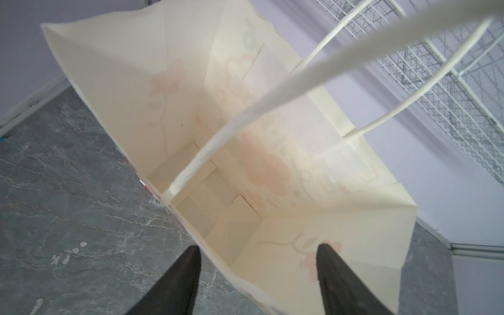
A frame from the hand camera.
The lateral shift required before the jaws line up with the paper bag at (168, 67) is 6.7cm to the left.
Along the tool axis, the paper bag at (168, 67) sits beyond the tool tip by 9.4cm.
